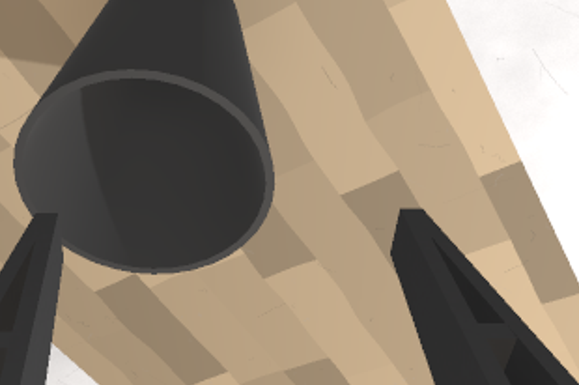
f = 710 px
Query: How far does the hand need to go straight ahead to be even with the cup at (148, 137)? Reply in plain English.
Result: In the pointing direction, the distance still to close between the jaws and the cup at (148, 137) is 17.5 cm.
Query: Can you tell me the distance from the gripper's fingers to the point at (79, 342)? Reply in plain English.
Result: The distance separating the point at (79, 342) from the fingertips is 38.7 cm.
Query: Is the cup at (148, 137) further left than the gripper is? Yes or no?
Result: yes
